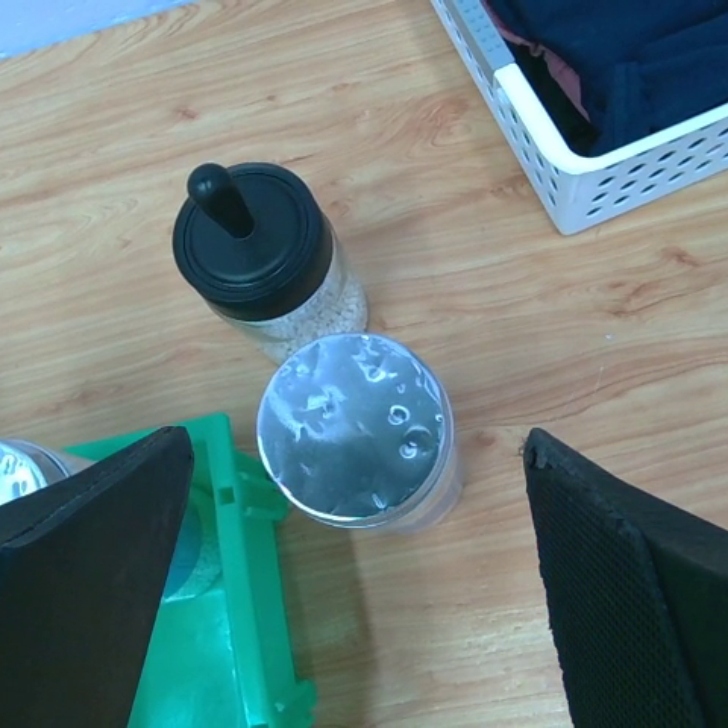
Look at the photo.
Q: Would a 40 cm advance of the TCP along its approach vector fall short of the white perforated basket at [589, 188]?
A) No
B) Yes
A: A
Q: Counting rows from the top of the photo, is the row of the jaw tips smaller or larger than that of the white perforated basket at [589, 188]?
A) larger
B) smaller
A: A
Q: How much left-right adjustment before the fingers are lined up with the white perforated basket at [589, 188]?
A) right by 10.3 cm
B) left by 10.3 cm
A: A
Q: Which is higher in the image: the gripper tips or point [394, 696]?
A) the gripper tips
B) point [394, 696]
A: A
